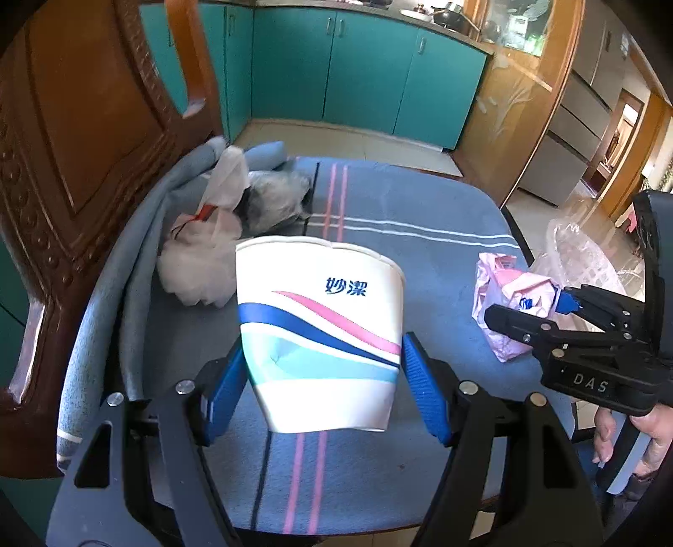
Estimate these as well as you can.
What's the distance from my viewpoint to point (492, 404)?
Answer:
Its depth is about 6.1 cm.
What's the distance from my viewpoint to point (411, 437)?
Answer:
Its depth is about 14.4 cm.
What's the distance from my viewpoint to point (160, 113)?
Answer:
Its depth is about 17.5 cm.
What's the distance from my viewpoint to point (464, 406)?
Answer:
Its depth is about 6.5 cm.
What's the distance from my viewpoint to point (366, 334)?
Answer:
Its depth is about 9.6 cm.
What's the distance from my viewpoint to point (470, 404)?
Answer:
Its depth is about 6.3 cm.
